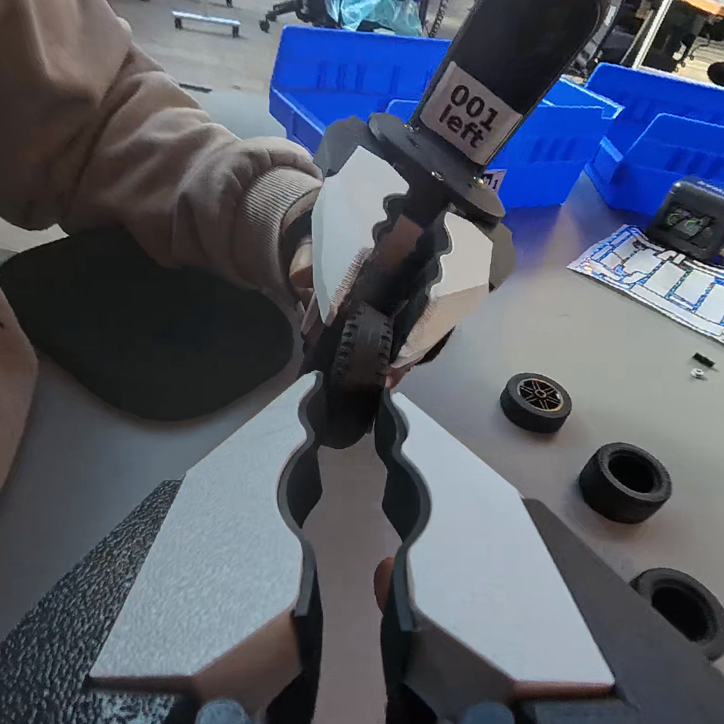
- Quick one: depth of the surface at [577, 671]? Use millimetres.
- 59 millimetres
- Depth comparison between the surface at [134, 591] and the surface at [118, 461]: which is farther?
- the surface at [118, 461]
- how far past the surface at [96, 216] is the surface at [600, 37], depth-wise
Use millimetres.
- 2777 millimetres
